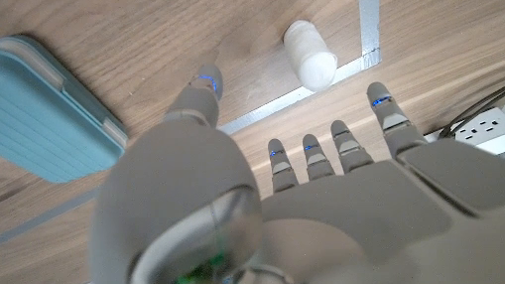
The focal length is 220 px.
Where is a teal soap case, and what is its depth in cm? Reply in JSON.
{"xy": [25, 120], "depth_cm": 16.4}
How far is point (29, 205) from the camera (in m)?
0.305
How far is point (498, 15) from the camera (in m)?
0.236
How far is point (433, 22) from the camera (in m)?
0.226
